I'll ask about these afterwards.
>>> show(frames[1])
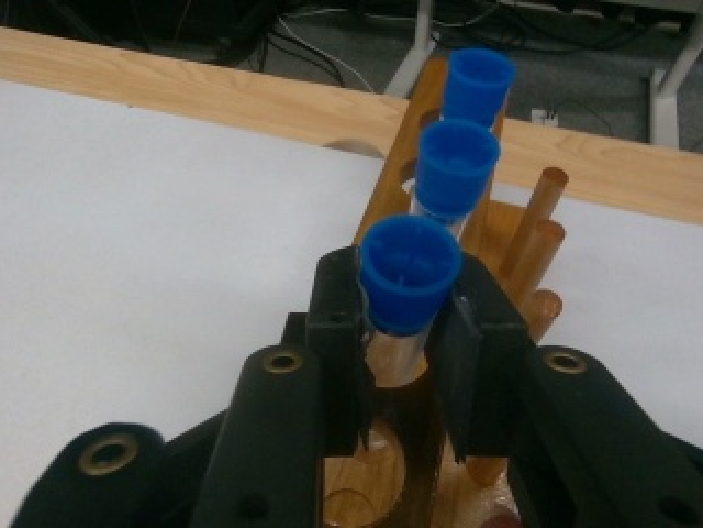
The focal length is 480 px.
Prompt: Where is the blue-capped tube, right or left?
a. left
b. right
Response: b.

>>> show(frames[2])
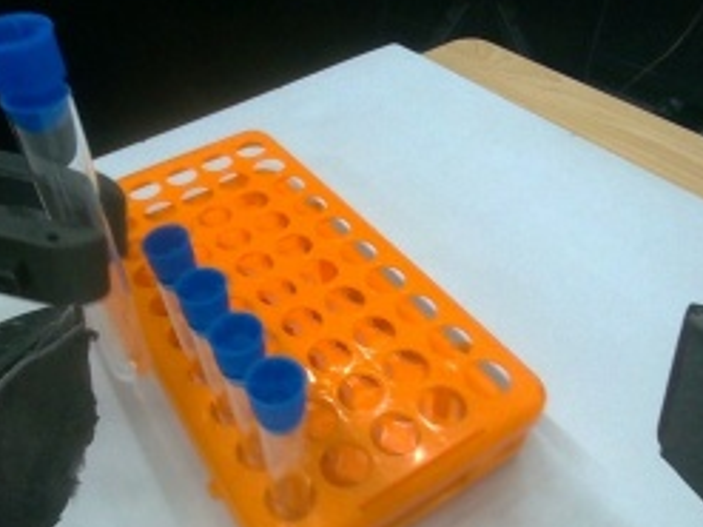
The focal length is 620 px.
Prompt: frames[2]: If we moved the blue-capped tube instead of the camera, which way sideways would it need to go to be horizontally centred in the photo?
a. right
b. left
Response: a.

